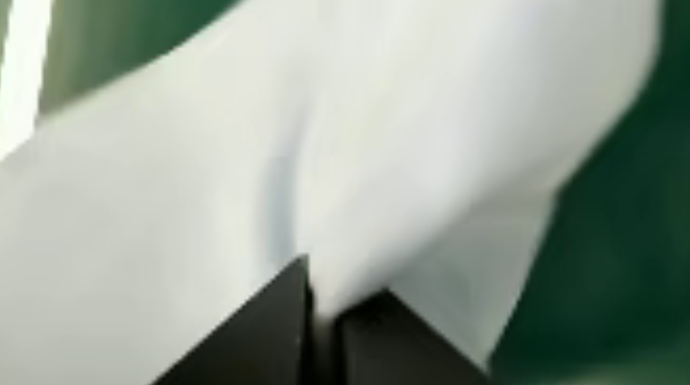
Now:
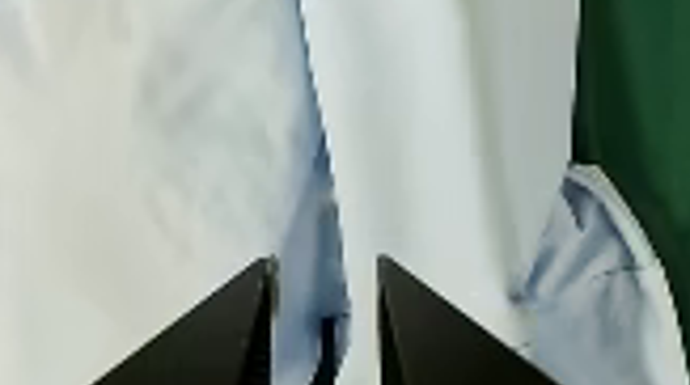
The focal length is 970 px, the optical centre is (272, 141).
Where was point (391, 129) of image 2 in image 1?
out of view
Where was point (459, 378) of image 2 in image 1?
on the gripper
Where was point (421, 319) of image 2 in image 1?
on the gripper
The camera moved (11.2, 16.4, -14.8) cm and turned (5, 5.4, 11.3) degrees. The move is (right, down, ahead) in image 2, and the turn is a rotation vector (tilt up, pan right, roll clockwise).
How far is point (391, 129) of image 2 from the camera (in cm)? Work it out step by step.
In image 1: out of view, so can't triangulate
Depth by eye ≈ 32.1 cm
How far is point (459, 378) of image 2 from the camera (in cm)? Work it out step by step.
In image 1: it moves with the camera, so can't triangulate
Depth by eye ≈ 12.3 cm
